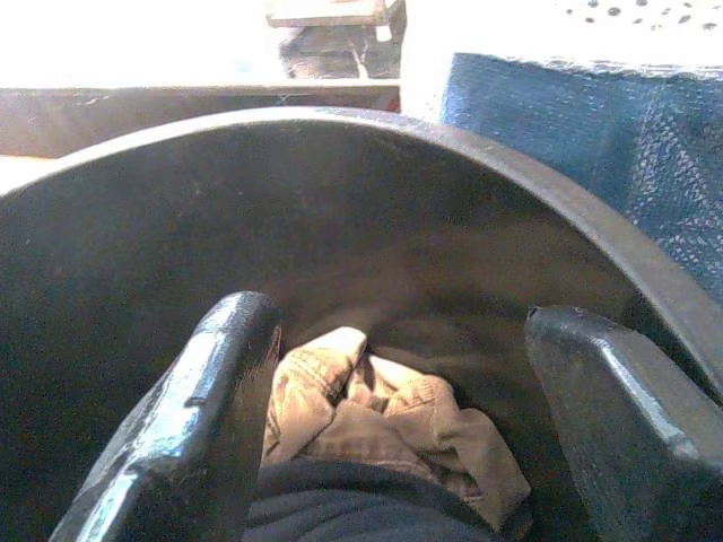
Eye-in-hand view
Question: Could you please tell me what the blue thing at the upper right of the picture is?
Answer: It appears to be a piece of blue fabric with some pale speckles.

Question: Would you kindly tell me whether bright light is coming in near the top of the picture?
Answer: Yes, it is.

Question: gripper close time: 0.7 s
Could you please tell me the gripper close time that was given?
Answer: The gripper close time given is 0.7 s.

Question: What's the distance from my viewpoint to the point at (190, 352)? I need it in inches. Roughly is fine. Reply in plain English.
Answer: The estimated depth of the point at (190, 352) from the camera is 3 inches.

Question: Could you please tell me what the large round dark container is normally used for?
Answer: Holding or storing things

